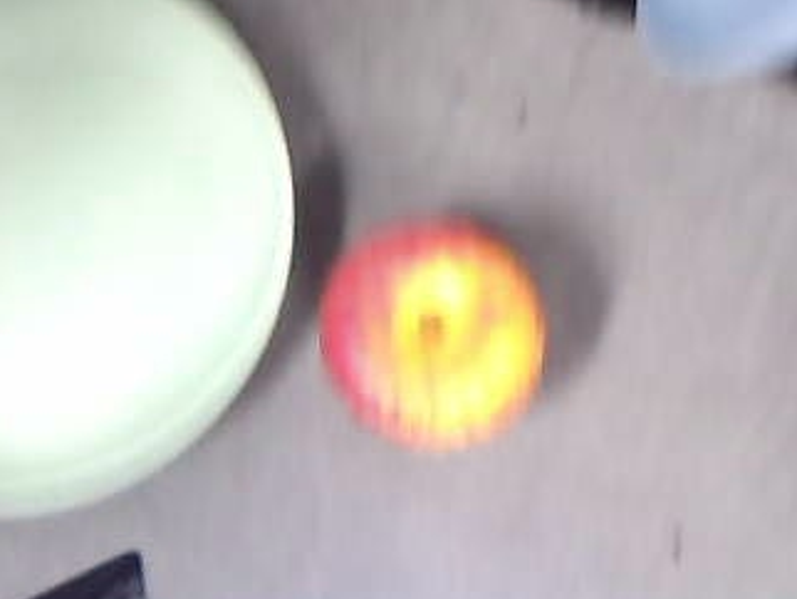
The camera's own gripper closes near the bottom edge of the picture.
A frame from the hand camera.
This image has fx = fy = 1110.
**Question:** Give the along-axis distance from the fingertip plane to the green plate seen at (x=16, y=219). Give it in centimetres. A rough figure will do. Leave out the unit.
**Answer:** 29

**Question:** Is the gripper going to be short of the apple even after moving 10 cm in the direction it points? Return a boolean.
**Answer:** true

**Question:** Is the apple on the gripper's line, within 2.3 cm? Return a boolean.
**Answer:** false

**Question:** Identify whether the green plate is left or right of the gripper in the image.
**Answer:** left

